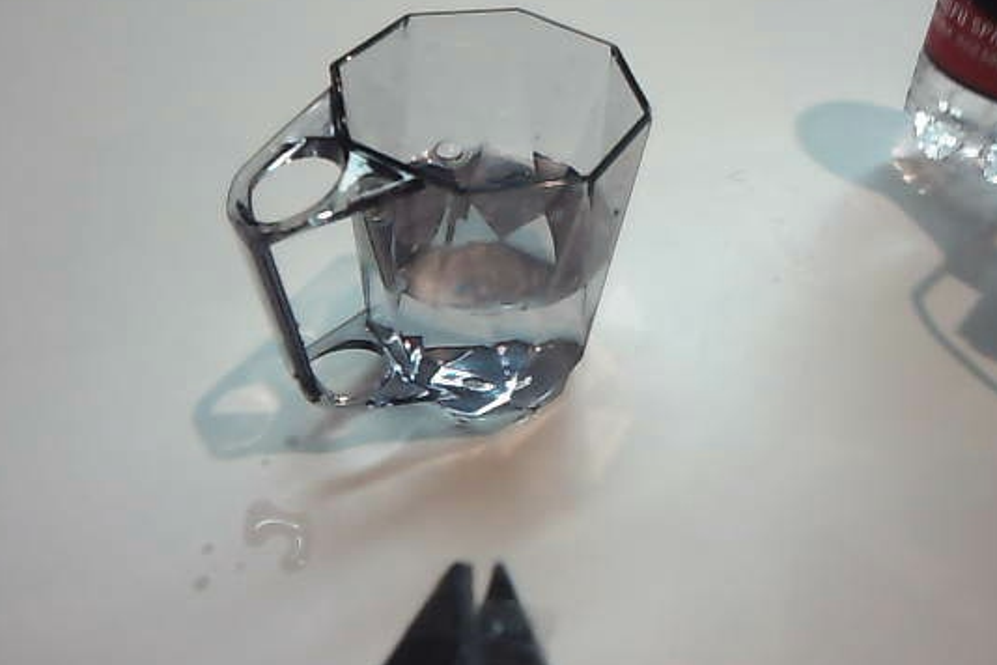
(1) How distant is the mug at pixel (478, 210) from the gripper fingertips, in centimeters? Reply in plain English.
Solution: The mug at pixel (478, 210) is 11 cm away.
